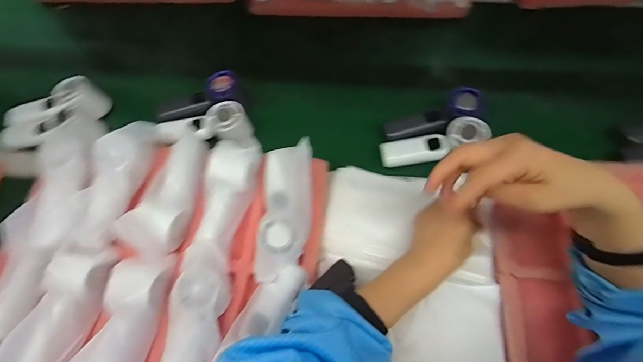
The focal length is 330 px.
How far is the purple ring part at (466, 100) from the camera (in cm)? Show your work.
Opposite edges: (447, 102), (484, 102)
True size ≈ 5.7 cm
Size in pixels = 484 − 447 = 37 px
Depth = focal length × true size ÷ size in pixels = 330 × 5.7 ÷ 37 = 50.8 cm
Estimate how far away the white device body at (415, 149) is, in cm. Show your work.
Opposite edges: (380, 156), (449, 144)
True size ≈ 10.8 cm
Size in pixels = √((449 − 380)² + (156 − 144)²) = 70 px
Depth = focal length × true size ÷ size in pixels = 330 × 10.8 ÷ 70 = 50.9 cm
